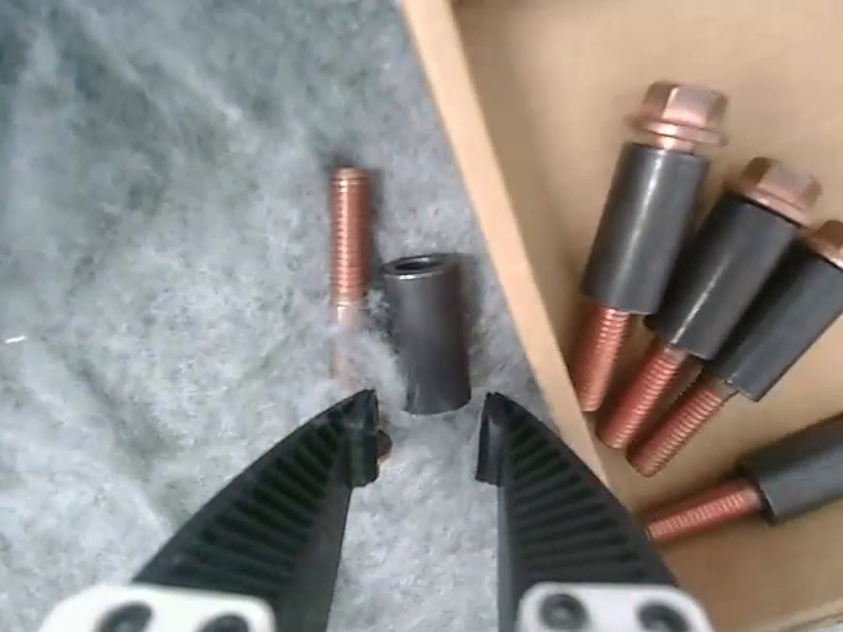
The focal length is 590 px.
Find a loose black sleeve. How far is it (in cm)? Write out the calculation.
Location: (427, 328)
Opposite edges: (421, 256), (435, 413)
Span in the image = sqrt((435 - 421)**2 + (413 - 256)**2) = 158 px
Physical span ~ 3.7 cm
Depth = focal length * physical span / span in the image = 590 * 3.7 / 158 = 13.8 cm
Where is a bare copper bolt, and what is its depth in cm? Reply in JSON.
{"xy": [348, 249], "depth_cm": 13.7}
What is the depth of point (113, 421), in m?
0.149
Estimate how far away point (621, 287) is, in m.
0.133
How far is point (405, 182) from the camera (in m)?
0.139
